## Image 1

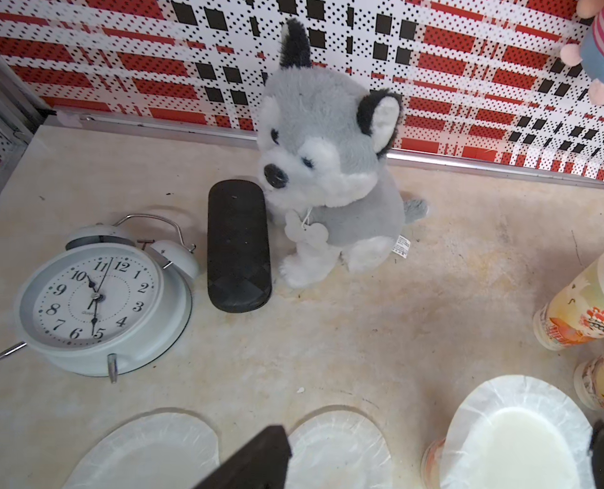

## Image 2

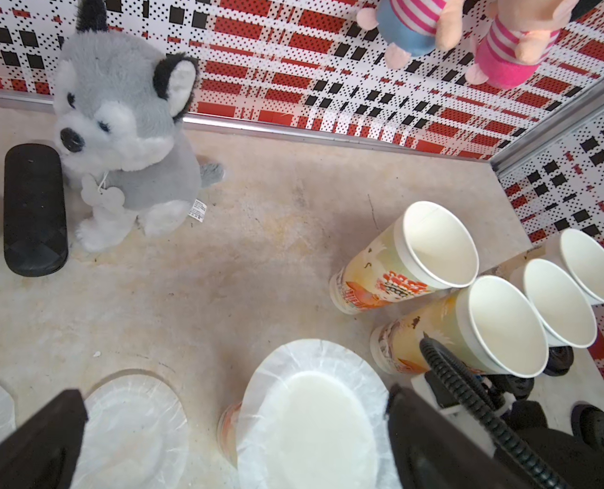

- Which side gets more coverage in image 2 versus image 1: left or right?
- Right.
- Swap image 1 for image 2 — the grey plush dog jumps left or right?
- Left.
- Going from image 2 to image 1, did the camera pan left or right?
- Left.
